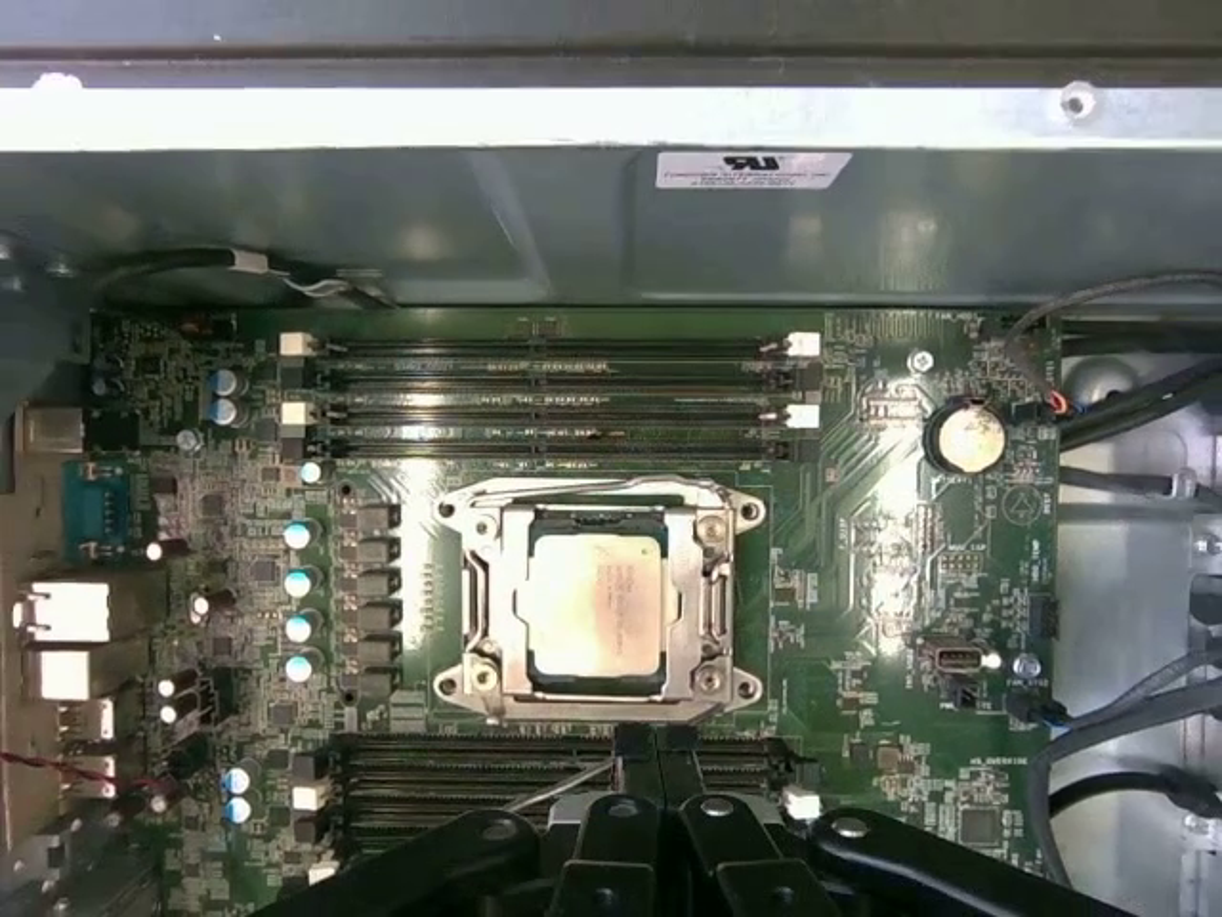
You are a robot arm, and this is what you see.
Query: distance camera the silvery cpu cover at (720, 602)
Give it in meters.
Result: 0.229 m.
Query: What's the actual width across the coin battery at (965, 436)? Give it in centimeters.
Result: I'd estimate 2.4 cm.
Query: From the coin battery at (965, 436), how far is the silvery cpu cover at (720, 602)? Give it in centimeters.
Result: 8.9 cm or so.
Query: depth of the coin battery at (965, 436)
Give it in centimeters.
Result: The coin battery at (965, 436) sits about 22.7 cm away.
